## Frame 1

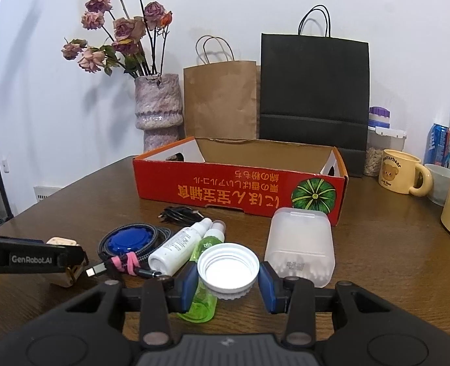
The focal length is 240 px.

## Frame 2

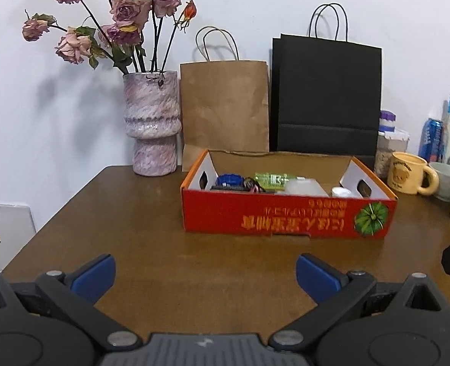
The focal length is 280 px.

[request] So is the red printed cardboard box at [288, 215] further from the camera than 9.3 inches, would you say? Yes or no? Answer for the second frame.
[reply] Yes
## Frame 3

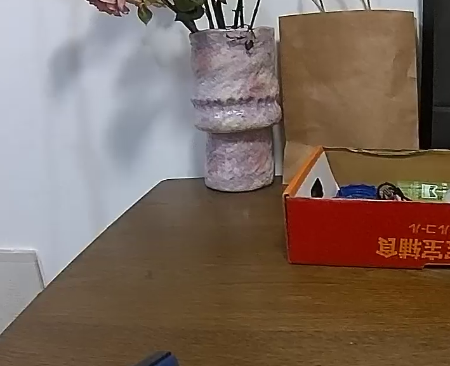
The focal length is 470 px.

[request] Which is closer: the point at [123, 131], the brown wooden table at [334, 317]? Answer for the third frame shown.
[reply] The brown wooden table at [334, 317]
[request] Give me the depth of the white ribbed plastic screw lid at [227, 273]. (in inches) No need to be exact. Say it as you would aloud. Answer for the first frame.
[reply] Five inches
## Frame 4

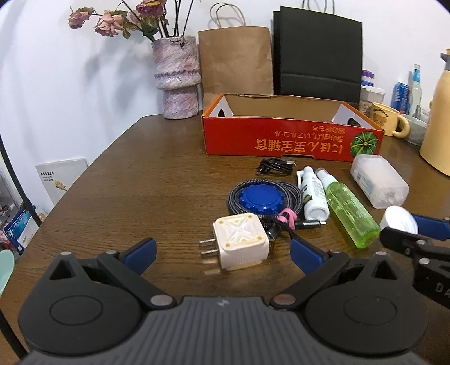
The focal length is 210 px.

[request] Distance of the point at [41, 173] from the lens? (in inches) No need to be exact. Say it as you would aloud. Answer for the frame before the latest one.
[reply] Thirty-six inches
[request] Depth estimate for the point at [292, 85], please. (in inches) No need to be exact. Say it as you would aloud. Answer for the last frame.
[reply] Nineteen inches
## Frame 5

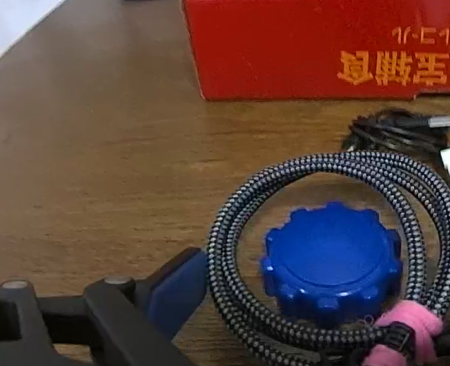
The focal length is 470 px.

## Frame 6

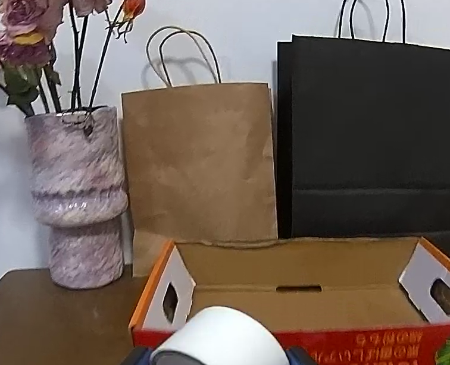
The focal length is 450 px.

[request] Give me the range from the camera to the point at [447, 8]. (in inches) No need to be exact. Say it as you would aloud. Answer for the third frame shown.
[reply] Twenty-two inches
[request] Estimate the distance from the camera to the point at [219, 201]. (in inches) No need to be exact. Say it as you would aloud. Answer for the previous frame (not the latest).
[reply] Nine inches
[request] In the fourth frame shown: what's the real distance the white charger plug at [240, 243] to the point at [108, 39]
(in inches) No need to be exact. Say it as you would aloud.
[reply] Thirty inches
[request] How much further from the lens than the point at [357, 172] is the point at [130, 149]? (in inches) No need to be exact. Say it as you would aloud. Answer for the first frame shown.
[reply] Eleven inches
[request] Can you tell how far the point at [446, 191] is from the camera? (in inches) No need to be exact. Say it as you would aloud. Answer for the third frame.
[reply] Twenty inches
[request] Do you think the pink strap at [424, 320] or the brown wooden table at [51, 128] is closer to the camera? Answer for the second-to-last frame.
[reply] The pink strap
